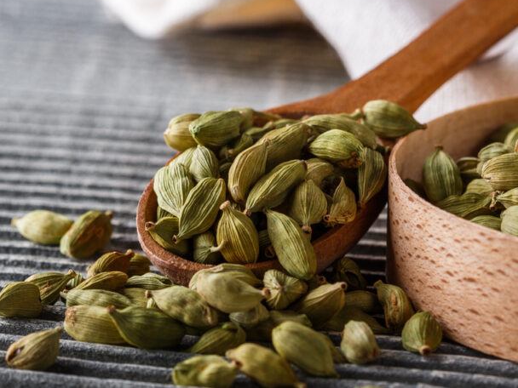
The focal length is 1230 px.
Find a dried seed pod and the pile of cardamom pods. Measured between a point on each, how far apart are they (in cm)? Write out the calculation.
Dried seed pod: pixel (146, 328), depth ≈ 24.2 cm
Pile of cardamom pods: pixel (268, 181), depth ≈ 25.8 cm
Gap in the image plane ≈ 3.8 cm
Depth gap = 25.8 − 24.2 = 1.6 cm
Distance = √(gap in the image plane² + depth gap²) = √(3.8² + 1.6²) = 4.1 cm
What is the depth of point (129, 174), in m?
0.335
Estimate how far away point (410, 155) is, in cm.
27.7
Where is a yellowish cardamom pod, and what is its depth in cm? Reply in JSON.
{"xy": [291, 246], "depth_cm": 24.8}
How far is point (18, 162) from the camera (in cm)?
34.1
